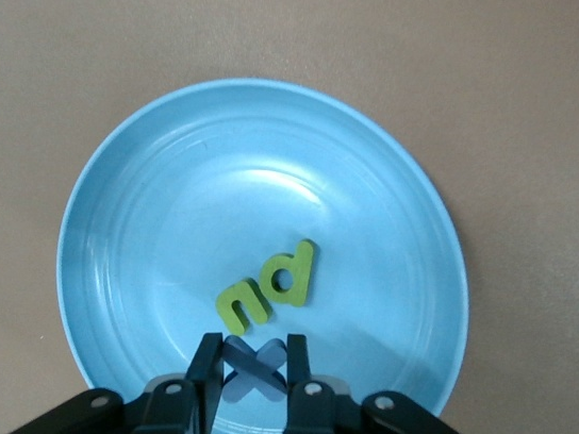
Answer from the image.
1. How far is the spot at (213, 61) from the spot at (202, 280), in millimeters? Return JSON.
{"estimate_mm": 111}
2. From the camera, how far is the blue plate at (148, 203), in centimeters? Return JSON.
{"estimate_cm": 21.1}
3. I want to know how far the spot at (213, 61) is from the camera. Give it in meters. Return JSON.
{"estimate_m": 0.204}
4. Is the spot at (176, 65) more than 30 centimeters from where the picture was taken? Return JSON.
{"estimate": false}
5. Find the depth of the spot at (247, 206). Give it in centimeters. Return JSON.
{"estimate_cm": 20.1}
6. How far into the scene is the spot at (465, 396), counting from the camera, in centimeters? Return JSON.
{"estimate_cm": 19.5}
